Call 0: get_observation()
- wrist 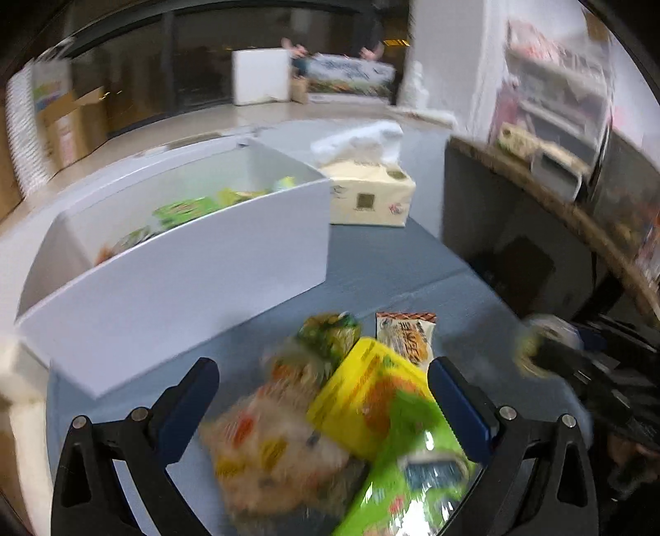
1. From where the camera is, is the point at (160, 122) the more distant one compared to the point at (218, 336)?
yes
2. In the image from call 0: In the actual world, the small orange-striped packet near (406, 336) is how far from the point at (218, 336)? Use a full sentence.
The direct distance between the small orange-striped packet near (406, 336) and the point at (218, 336) works out to 17.2 cm.
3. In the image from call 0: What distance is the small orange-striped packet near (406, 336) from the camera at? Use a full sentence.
The small orange-striped packet near (406, 336) appears at a camera distance of 21.1 cm.
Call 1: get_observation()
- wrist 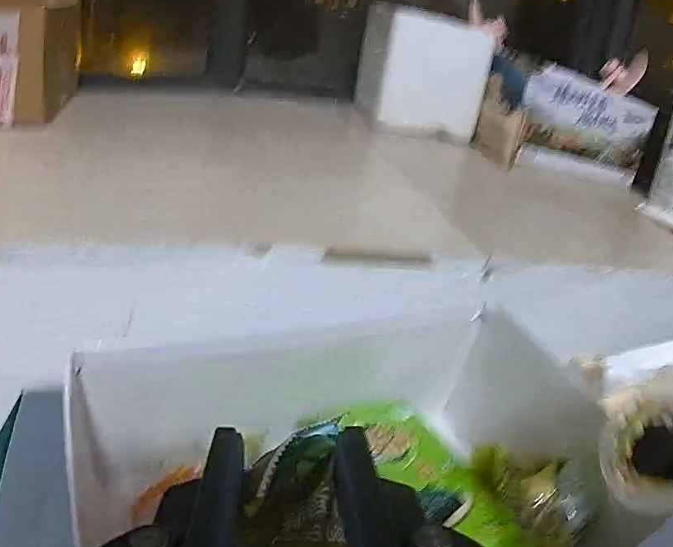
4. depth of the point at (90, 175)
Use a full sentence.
Along the camera's viewing axis, the point at (90, 175) is 41.8 cm out.
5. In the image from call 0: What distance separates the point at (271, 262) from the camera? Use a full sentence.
Looking through the camera, the point at (271, 262) is about 20.7 cm away.
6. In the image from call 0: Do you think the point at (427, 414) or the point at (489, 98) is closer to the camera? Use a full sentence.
Of the point at (427, 414) and the point at (489, 98), nearest the camera position is the point at (427, 414).
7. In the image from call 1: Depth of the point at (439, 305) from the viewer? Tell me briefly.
The point at (439, 305) sits 41.1 cm from the camera.
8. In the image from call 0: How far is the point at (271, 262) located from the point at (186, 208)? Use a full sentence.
From the point at (271, 262) to the point at (186, 208) it is 15.0 cm.
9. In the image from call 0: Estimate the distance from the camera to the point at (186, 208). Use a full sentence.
In camera coordinates, the point at (186, 208) has a depth of 26.0 cm.
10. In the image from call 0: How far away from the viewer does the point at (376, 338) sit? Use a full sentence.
Along the camera's viewing axis, the point at (376, 338) is 22.9 cm out.
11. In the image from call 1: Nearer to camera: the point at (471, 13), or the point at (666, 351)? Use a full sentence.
Between the point at (471, 13) and the point at (666, 351), the lens is nearest to the point at (666, 351).
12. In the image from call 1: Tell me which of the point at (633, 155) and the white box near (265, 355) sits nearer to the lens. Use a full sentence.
Looking at the point at (633, 155) and the white box near (265, 355), the camera sits closer to the white box near (265, 355).
